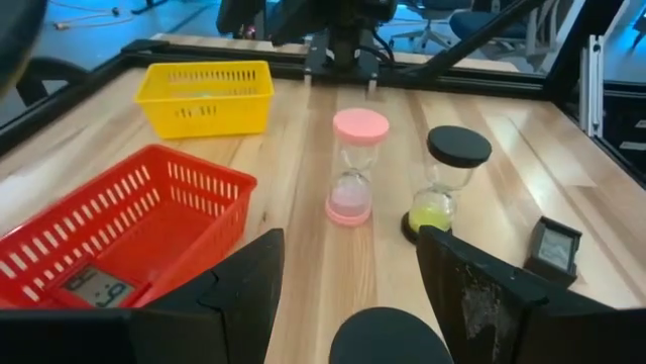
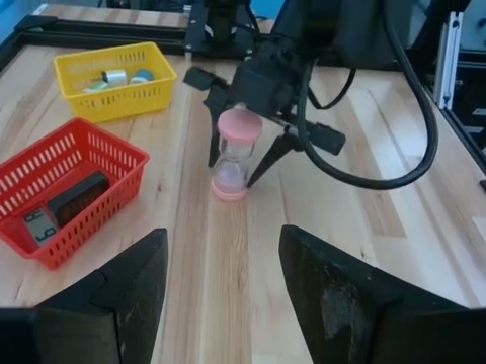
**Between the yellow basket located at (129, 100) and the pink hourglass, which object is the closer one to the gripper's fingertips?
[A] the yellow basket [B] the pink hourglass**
[B] the pink hourglass

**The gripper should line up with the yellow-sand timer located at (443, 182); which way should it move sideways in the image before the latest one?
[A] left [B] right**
[B] right

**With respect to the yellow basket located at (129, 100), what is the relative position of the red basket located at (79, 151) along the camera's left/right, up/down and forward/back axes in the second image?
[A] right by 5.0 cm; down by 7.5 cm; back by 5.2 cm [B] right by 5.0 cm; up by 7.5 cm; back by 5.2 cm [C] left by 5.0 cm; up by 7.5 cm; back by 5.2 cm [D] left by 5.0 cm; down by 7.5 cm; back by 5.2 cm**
[D] left by 5.0 cm; down by 7.5 cm; back by 5.2 cm

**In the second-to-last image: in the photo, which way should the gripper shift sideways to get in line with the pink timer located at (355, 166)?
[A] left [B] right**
[B] right

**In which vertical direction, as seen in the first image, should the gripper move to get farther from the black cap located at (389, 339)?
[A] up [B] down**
[A] up

